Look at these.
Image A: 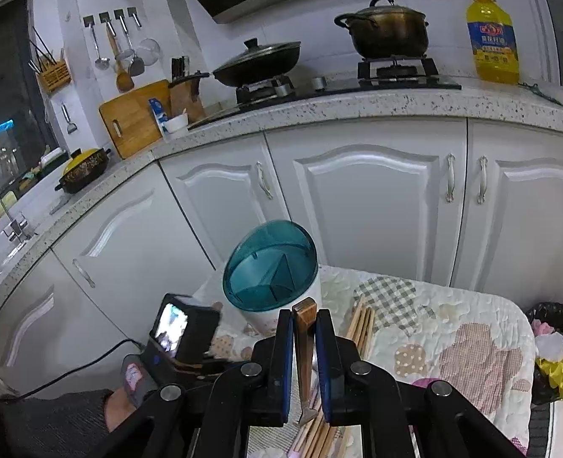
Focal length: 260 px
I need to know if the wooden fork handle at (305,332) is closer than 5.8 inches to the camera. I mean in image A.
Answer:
Yes
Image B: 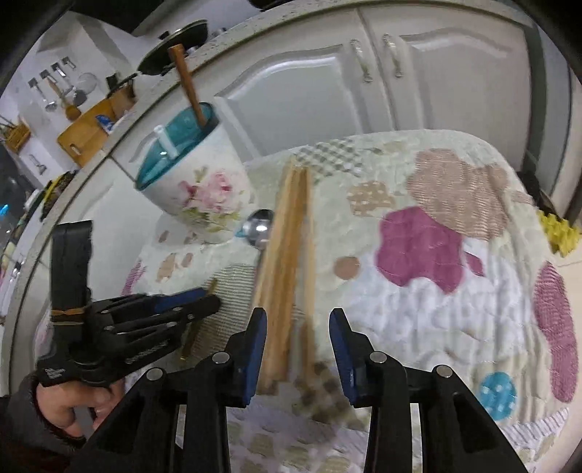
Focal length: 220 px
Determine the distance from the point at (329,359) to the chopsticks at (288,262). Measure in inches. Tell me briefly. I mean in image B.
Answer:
approx 3.4 inches
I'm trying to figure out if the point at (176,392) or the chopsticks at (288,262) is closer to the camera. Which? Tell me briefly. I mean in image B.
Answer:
The nearer one is the point at (176,392).
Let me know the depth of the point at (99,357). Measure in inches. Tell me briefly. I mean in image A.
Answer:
Approximately 24.2 inches.
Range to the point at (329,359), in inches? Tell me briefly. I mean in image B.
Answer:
Depth: 5.4 inches.
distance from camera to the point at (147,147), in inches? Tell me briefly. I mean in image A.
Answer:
Depth: 34.5 inches.
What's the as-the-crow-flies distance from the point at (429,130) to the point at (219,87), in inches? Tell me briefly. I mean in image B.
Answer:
I'd say 18.2 inches.
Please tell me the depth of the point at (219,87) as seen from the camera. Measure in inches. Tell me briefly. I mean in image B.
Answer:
Depth: 15.7 inches.
